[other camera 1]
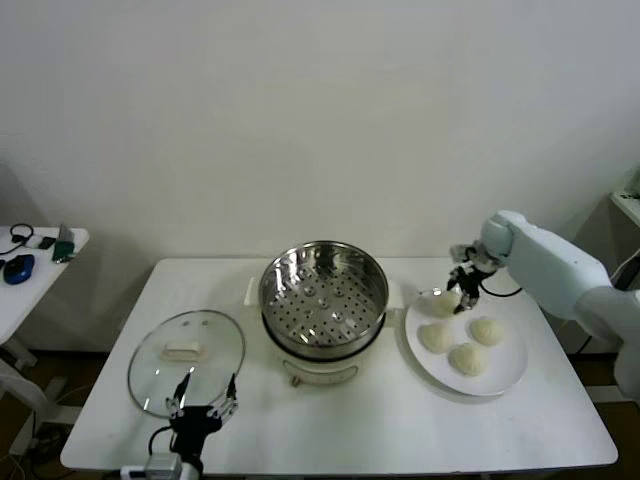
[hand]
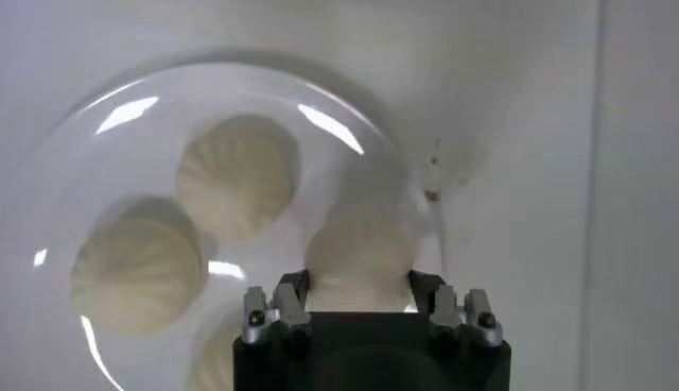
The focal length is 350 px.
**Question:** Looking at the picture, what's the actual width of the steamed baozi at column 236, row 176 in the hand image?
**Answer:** ~3.6 inches

